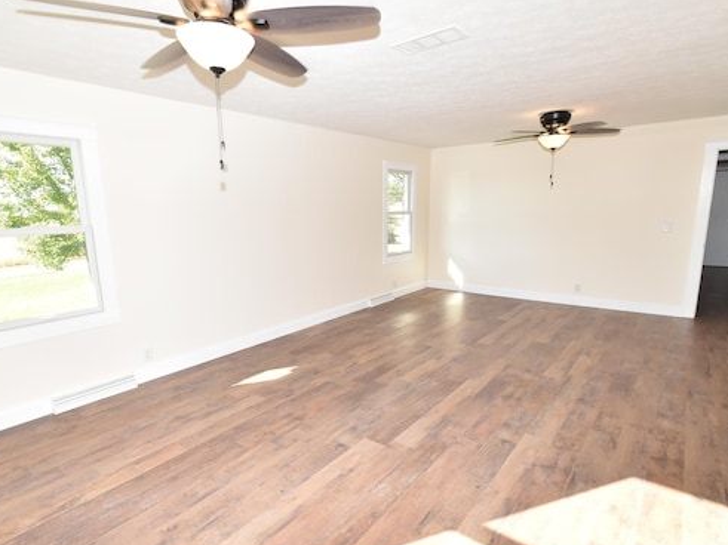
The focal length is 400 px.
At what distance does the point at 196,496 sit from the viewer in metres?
2.05

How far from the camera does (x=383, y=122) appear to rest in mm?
4741

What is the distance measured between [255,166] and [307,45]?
2054 mm

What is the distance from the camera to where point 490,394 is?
3.29 m

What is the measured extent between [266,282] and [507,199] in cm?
420

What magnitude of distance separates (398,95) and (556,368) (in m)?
2.88

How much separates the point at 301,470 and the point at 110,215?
2.55 m

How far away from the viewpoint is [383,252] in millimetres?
6390

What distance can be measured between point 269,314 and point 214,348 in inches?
31.3

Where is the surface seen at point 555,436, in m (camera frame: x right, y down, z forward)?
(1.25, 1.08, 2.71)

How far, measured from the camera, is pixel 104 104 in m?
3.11

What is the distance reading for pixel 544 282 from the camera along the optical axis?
21.3 ft

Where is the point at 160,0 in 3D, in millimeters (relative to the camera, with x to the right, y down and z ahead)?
(-982, -1303, 1898)

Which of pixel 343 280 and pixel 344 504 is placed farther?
pixel 343 280

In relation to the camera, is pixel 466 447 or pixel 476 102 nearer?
pixel 466 447

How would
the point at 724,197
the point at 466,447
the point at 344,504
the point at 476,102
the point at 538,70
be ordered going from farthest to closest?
the point at 724,197
the point at 476,102
the point at 538,70
the point at 466,447
the point at 344,504

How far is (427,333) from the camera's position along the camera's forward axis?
485 cm

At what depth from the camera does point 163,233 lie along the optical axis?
3537mm

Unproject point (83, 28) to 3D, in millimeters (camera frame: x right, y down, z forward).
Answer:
(-1524, -1319, 2105)

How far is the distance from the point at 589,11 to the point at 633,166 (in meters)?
4.24

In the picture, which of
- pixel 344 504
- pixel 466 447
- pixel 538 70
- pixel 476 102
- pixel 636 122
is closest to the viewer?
pixel 344 504

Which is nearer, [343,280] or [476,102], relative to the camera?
[476,102]

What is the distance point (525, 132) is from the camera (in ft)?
16.5
